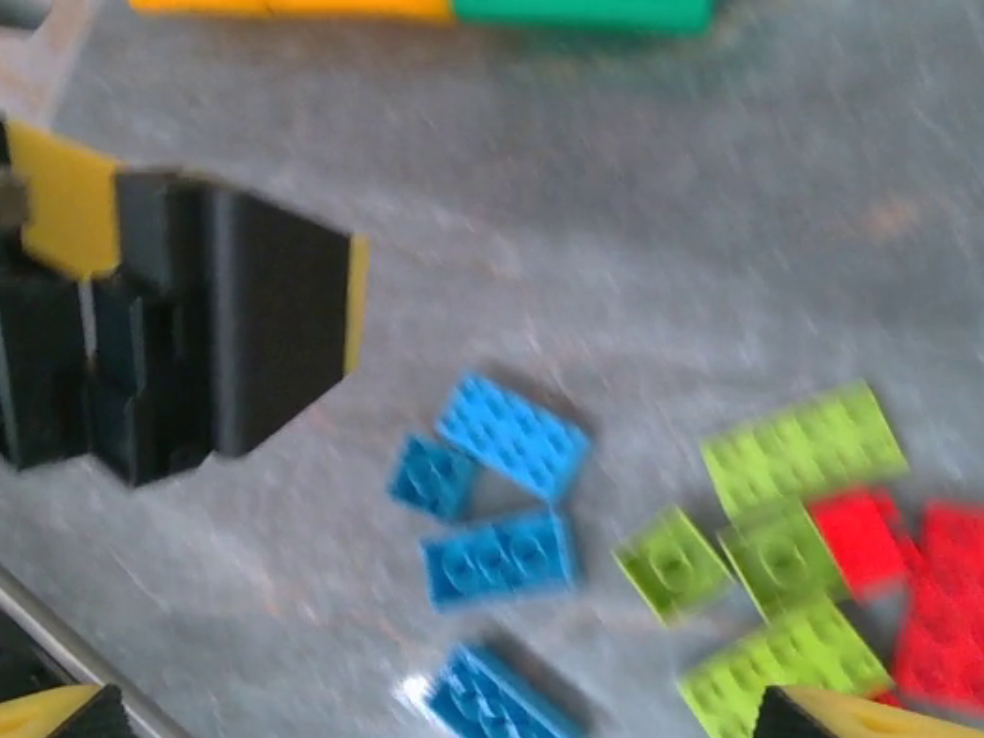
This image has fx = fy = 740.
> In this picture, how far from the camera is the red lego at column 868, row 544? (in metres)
0.24 m
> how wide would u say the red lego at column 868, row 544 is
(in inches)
1 in
